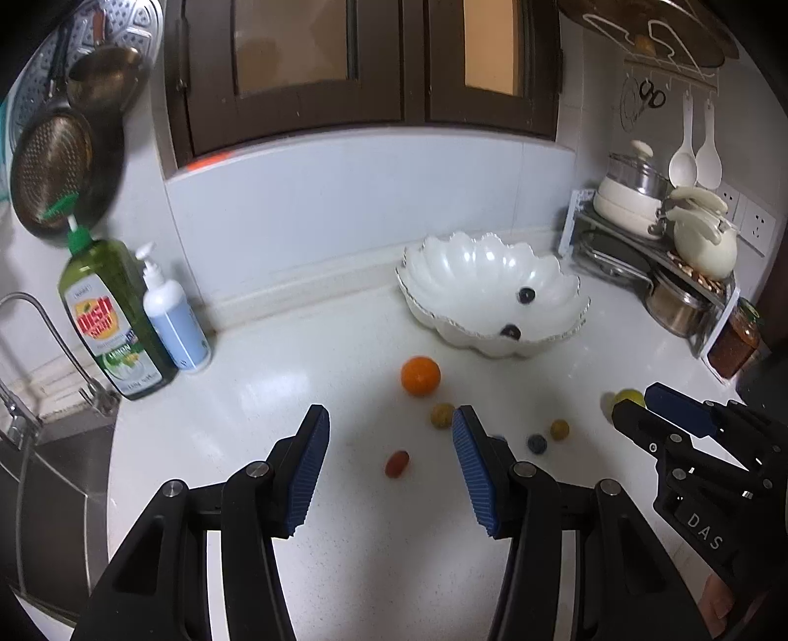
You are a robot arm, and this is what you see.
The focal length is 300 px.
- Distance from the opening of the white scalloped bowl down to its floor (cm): 6.0
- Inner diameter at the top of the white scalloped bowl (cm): 26.5
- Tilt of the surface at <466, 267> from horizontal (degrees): 45
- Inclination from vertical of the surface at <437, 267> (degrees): 40
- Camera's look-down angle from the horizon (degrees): 39
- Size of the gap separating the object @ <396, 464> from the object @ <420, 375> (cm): 7.1
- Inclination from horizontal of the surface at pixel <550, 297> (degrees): 41
